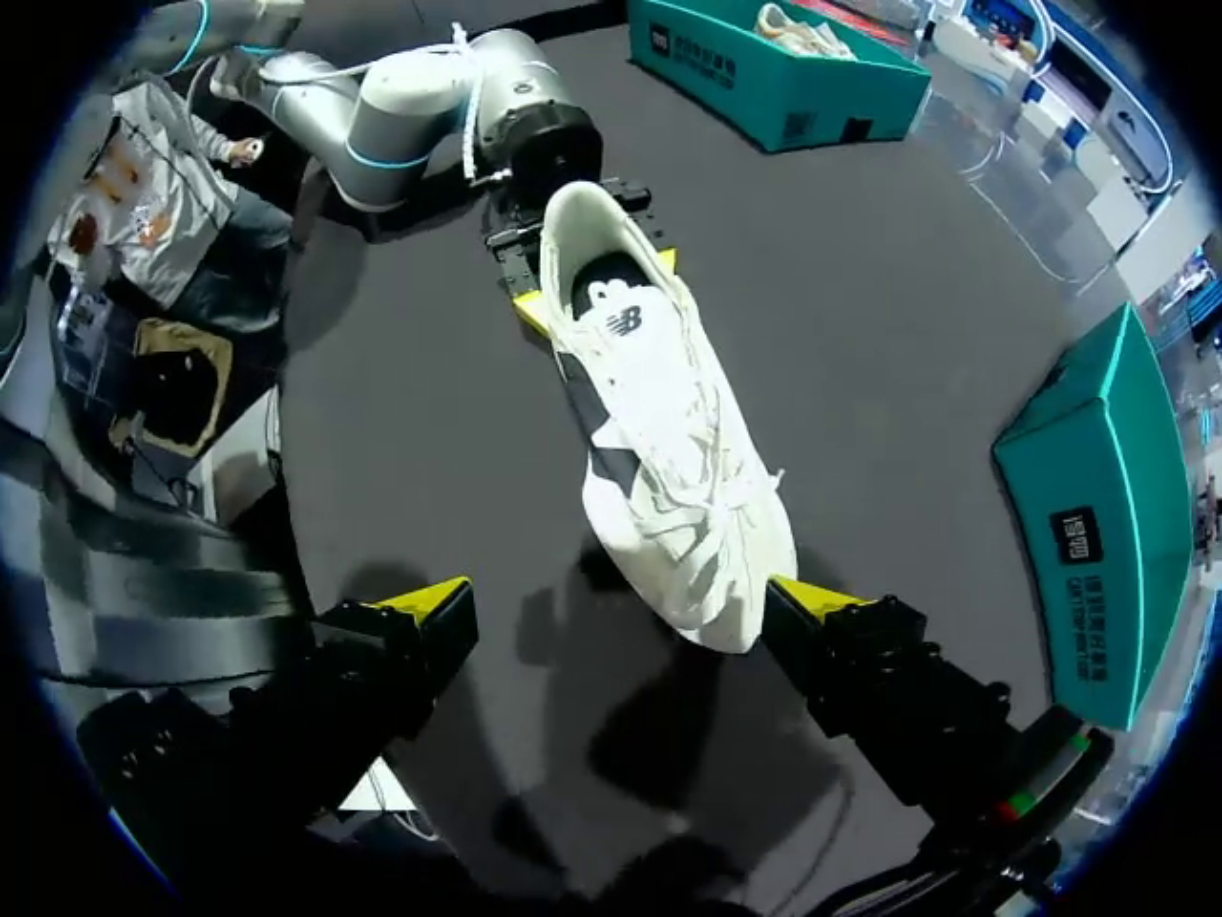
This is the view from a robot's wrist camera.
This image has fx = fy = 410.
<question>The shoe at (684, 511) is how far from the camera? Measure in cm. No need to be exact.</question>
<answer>18</answer>
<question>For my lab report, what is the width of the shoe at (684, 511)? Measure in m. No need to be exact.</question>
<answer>0.08</answer>
